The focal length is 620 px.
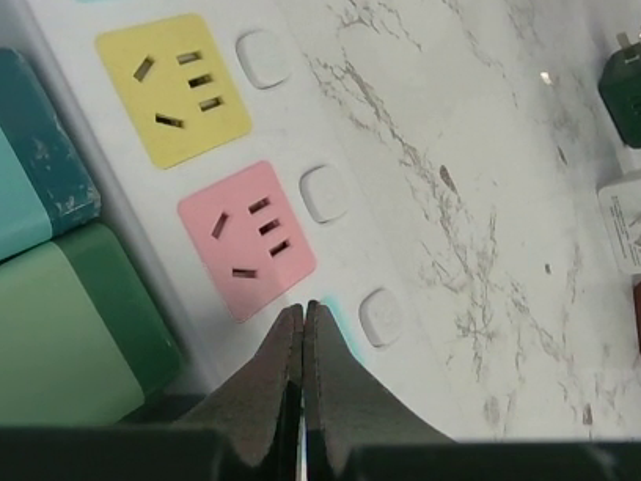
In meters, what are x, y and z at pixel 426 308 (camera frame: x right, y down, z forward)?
(0.044, 0.028, 0.256)

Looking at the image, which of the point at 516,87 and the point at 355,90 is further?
the point at 516,87

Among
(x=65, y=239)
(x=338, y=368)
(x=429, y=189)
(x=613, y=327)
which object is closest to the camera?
(x=338, y=368)

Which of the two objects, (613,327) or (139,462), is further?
(613,327)

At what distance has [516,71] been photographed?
1.151 feet

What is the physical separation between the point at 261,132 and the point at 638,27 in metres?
0.486

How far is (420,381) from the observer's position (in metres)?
0.196

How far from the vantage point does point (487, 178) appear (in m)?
0.309

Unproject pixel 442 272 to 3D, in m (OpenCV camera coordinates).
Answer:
(0.053, 0.014, 0.269)

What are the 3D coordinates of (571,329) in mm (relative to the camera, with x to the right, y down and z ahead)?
(139, 49, 343)

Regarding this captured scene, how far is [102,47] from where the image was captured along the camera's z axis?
0.140 meters

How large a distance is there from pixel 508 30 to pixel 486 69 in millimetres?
44

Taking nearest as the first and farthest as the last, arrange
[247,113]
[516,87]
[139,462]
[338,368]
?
[139,462] < [338,368] < [247,113] < [516,87]

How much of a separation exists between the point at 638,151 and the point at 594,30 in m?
0.098

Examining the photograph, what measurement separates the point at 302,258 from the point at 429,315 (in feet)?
0.340

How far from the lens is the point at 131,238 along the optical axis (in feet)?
0.459

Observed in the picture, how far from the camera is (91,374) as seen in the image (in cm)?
12.8

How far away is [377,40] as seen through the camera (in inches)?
10.45

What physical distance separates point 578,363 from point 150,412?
271 mm

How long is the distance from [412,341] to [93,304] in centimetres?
10.4

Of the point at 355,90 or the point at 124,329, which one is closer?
the point at 124,329

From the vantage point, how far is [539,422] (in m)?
0.304

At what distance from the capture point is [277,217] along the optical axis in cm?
16.7
